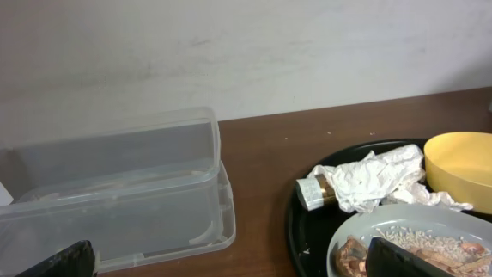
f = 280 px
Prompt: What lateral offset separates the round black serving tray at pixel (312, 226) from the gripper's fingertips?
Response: 9.2 cm to the right.

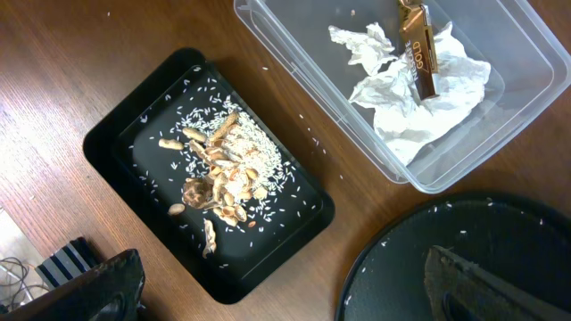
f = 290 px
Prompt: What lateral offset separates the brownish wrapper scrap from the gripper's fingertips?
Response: 15.1 cm to the right.

